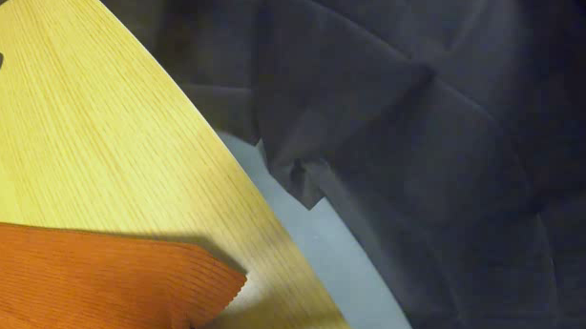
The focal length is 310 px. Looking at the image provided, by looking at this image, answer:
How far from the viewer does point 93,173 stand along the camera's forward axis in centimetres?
16.7

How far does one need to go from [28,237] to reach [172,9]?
0.496 meters

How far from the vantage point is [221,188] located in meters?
0.174

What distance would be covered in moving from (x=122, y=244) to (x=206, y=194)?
0.061 meters

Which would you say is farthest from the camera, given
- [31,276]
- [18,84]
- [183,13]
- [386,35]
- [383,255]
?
[383,255]

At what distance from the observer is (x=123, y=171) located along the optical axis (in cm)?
17.0

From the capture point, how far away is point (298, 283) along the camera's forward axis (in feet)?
0.526

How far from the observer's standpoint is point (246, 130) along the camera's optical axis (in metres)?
0.903

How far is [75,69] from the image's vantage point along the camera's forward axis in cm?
19.3

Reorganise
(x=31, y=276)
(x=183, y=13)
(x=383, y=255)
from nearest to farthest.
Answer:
1. (x=31, y=276)
2. (x=183, y=13)
3. (x=383, y=255)

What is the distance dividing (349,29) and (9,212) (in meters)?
0.507

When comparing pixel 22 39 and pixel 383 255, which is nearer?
pixel 22 39

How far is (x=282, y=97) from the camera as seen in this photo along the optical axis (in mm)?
680

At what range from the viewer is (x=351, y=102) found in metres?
0.571

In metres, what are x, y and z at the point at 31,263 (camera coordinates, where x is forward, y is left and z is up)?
(0.136, 0.167, -0.073)

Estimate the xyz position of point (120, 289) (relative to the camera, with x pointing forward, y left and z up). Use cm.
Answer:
(14.1, 9.5, -8.2)

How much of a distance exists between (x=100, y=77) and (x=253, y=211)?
0.532ft

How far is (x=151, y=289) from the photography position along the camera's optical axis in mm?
145

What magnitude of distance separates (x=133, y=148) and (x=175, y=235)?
70 millimetres

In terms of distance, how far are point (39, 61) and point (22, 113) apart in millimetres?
65

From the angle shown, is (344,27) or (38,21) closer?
(38,21)

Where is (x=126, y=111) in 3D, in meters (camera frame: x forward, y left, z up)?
(0.184, 0.110, 0.045)
